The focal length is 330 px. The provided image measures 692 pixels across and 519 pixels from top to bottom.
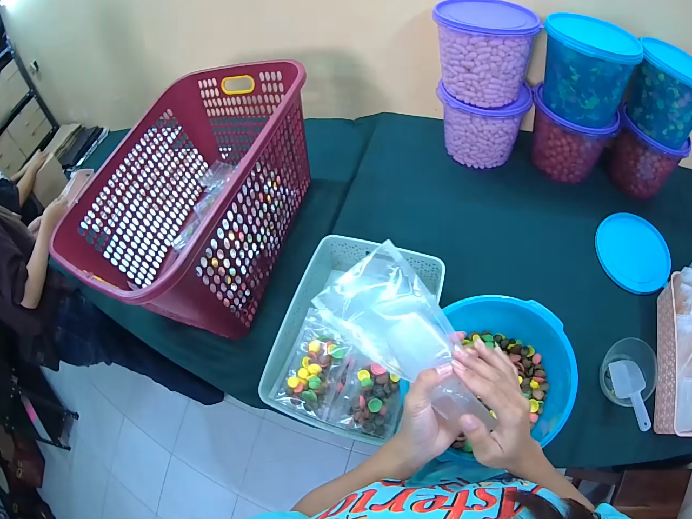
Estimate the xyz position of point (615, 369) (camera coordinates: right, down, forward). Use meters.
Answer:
(0.453, 0.211, 0.412)

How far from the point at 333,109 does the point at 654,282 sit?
967mm

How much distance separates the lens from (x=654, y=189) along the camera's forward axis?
0.513m

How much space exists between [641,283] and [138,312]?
1076mm

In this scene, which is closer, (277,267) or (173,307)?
(173,307)

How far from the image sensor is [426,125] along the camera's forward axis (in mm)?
801

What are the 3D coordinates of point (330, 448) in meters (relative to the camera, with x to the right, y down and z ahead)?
(-0.082, 0.724, 1.126)

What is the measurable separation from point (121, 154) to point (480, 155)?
0.830 meters

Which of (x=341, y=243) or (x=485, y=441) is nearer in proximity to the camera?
(x=485, y=441)

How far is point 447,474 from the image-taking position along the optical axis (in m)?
0.329

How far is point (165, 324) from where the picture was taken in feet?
2.107

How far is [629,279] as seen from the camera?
486mm

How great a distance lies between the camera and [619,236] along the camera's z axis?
0.530 meters

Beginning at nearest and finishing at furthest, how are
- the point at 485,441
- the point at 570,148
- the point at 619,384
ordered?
the point at 485,441, the point at 619,384, the point at 570,148

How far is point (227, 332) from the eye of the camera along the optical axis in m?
0.601

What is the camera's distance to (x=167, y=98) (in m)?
0.695

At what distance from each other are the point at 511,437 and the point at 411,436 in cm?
8.8

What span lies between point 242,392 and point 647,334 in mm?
791

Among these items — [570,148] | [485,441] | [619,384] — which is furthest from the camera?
[570,148]

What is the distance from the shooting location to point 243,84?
2.216 feet

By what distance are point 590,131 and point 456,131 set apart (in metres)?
0.301

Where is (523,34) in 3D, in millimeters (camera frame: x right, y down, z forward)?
(299, -389, 415)
